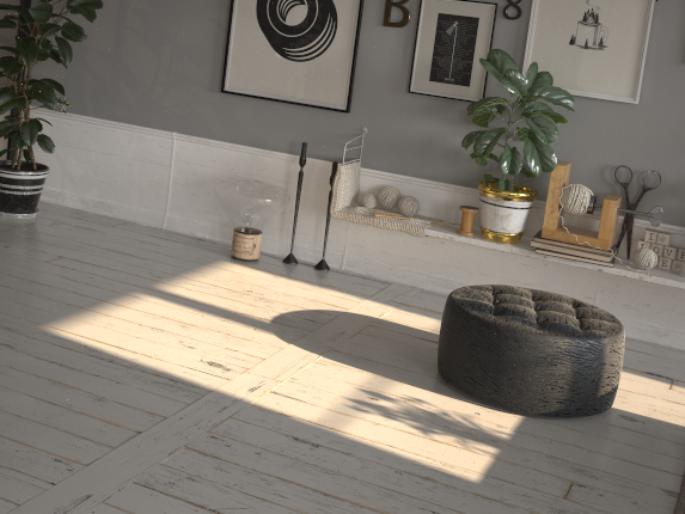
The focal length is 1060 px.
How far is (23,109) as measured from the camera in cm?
627

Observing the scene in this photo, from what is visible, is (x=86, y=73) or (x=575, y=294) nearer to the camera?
(x=575, y=294)

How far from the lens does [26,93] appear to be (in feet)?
18.9

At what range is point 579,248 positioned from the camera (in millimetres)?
5268

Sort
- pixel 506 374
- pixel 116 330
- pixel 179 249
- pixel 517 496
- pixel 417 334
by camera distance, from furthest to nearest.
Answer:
1. pixel 179 249
2. pixel 417 334
3. pixel 116 330
4. pixel 506 374
5. pixel 517 496

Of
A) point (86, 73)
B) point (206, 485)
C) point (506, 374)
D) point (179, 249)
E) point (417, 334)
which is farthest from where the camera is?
point (86, 73)

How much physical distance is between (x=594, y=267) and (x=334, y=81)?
1.73 metres

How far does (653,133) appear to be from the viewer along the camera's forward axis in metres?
5.32

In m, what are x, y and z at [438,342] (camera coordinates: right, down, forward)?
(0.43, 0.38, 4.99)

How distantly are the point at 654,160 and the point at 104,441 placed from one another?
3.16 m

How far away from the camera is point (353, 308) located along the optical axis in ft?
17.4

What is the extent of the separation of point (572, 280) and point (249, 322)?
1.76 meters

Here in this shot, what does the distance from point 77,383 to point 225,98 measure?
2665 mm

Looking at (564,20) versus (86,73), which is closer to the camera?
(564,20)

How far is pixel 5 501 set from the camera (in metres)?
3.00

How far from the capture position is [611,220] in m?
5.21

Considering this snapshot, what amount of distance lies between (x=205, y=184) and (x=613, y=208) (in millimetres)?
2398

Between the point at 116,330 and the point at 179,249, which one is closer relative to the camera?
the point at 116,330

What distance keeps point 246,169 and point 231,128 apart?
0.26 metres

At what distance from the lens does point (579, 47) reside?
5342mm

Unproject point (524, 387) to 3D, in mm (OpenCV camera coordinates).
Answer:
(686, 489, 4182)

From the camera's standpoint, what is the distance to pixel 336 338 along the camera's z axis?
4822 millimetres

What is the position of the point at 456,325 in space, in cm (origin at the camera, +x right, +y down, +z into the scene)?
(45, 27, 434)
